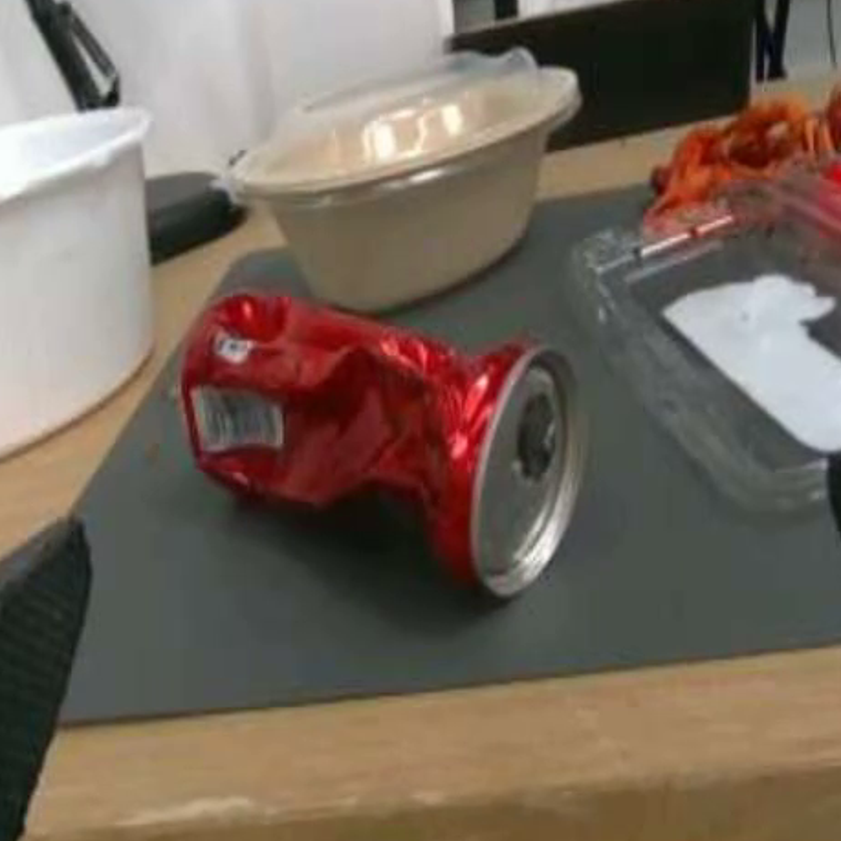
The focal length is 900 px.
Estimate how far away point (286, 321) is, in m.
0.300
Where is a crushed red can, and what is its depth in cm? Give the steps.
Position in the image: (316, 404)
Opposite edges: (190, 341), (577, 492)
Apparent size = sqrt((577 - 190)^2 + (492 - 341)^2) = 415 px
Real size: about 13.1 cm
Depth = focal length * real size / apparent size = 900 * 13.1 / 415 = 28.4 cm
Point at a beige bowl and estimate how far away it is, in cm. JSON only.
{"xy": [400, 184], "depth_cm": 39.3}
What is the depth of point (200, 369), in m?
0.294
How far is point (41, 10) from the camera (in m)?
0.670
